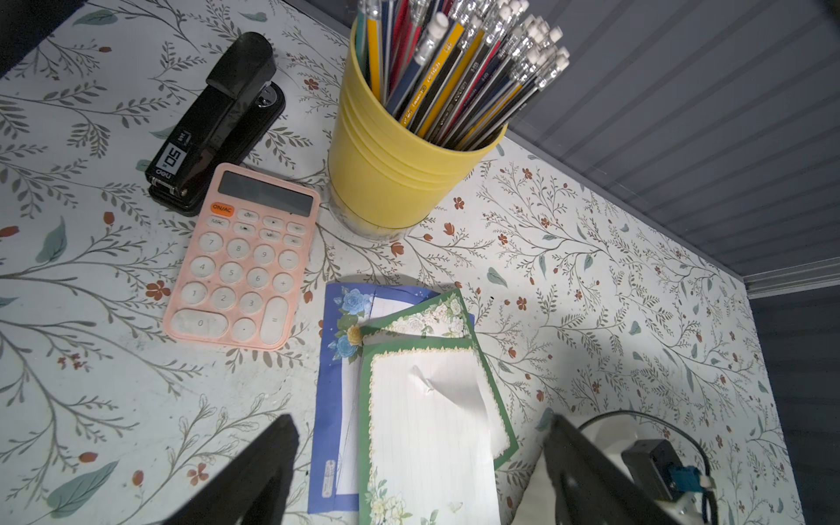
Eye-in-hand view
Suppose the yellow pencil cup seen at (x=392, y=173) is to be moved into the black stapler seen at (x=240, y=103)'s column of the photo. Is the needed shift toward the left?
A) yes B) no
A) yes

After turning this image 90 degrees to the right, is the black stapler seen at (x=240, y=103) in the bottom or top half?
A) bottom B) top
B) top

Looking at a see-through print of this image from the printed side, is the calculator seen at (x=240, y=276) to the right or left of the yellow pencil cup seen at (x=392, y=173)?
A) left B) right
A) left

